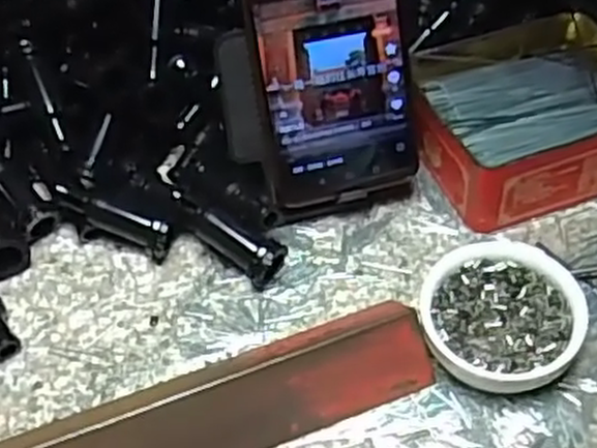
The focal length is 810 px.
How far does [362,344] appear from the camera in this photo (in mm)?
364

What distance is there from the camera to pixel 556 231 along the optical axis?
0.428m

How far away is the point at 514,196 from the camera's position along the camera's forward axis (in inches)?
16.30

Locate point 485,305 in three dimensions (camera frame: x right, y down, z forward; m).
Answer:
(0.088, 0.038, 0.382)

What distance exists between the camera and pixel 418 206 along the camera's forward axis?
1.462 ft

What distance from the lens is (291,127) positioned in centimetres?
40.8

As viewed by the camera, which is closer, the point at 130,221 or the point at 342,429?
the point at 342,429

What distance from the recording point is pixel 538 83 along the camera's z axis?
0.466m

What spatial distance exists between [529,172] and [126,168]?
0.699ft

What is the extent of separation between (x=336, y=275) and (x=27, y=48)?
0.208 m

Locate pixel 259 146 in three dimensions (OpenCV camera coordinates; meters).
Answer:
(-0.020, -0.040, 0.415)

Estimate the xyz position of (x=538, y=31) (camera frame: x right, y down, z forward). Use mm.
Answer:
(145, -116, 489)

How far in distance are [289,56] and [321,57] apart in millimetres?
16

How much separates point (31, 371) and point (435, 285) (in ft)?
0.640

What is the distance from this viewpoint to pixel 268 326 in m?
0.397

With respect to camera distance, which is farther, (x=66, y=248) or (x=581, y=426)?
(x=66, y=248)

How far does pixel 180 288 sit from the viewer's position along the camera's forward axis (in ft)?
1.370

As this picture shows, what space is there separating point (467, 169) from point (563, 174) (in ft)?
0.174

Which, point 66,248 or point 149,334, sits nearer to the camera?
point 149,334

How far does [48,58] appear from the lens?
1.453 ft

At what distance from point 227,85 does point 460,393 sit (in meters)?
0.184

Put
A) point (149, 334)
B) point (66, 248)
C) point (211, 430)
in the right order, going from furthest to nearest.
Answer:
point (66, 248) > point (149, 334) > point (211, 430)

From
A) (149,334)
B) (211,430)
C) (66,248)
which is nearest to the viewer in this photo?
(211,430)
